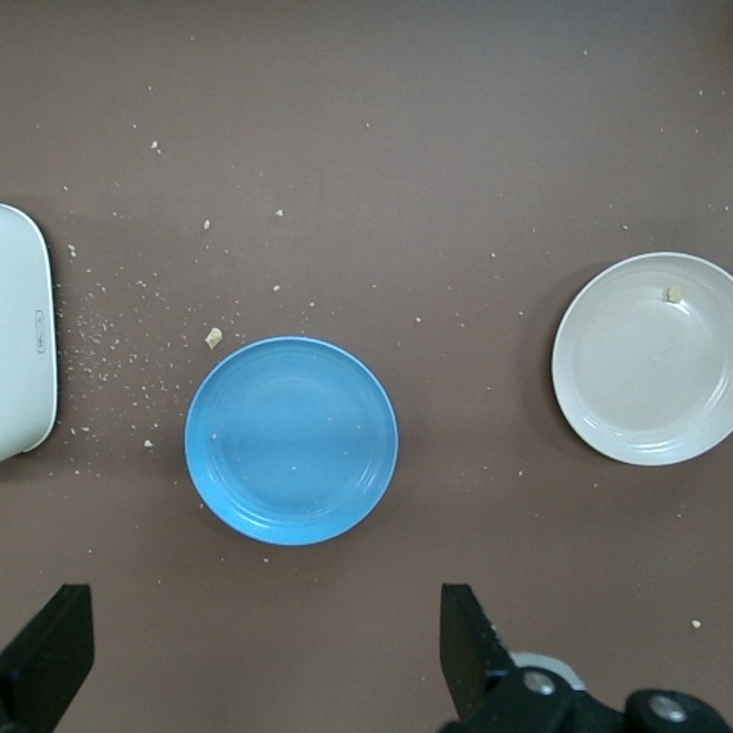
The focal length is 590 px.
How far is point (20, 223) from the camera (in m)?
0.510
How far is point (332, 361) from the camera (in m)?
0.553
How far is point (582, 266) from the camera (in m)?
0.557
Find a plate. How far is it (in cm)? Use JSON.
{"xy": [658, 358], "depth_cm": 54.8}
